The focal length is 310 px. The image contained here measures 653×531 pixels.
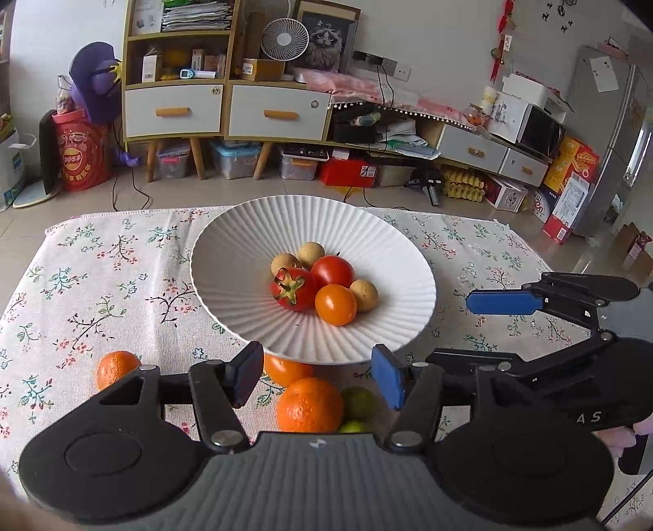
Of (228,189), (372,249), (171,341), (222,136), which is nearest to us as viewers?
(171,341)

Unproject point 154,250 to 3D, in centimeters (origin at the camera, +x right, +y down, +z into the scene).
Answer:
(-16.8, -3.0, 28.1)

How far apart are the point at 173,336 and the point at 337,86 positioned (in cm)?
107.5

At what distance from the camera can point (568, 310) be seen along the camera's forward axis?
14.9 centimetres

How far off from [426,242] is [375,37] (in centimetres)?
123.3

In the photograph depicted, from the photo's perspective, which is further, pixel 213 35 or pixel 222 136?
pixel 222 136

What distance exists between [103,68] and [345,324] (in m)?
1.20

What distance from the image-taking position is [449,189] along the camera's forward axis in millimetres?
1401

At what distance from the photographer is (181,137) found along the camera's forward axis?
1.00m

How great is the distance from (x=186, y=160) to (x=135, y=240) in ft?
2.99

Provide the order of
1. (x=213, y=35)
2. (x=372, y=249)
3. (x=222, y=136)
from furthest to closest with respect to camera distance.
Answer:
(x=222, y=136) > (x=213, y=35) > (x=372, y=249)

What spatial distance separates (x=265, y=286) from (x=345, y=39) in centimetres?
129.6

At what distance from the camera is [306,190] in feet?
3.82

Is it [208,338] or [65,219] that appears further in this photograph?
[65,219]

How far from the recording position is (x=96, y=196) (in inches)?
35.67

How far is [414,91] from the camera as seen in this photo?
1256 mm

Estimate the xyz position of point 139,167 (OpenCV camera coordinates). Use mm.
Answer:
(-719, -452, 1019)

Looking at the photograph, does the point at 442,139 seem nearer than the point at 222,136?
No

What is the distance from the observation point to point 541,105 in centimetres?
107.3

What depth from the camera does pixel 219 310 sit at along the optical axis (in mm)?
201

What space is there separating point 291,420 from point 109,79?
3.977ft

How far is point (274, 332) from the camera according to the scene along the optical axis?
0.21 m

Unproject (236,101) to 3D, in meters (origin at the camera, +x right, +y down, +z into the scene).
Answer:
(-0.283, -0.617, 0.899)
